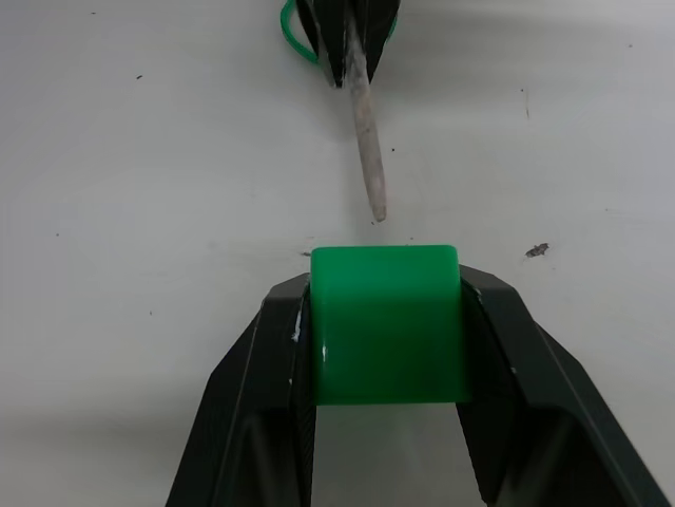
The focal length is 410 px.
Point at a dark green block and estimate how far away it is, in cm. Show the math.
Pixel: (385, 321)
Endpoints: (387, 246), (392, 402)
Size in pixels = √((392 − 387)² + (402 − 246)²) = 156 px
Physical size ≈ 2.8 cm
Distance from the camera = focal length × physical size ÷ size in pixels = 410 × 2.8 ÷ 156 = 7.4 cm
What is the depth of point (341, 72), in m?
0.101
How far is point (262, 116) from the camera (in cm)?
11.6
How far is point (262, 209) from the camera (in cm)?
10.6
